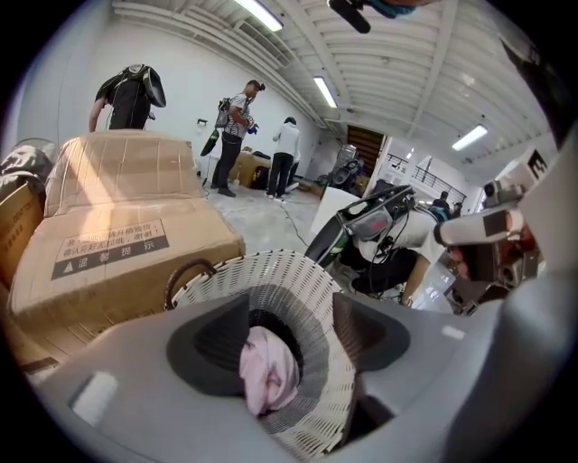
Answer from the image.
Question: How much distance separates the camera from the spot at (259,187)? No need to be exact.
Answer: 9 ft

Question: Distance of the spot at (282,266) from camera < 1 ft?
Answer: no

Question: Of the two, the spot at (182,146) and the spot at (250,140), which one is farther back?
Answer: the spot at (250,140)

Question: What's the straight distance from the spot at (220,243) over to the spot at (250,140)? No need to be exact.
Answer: 11 ft

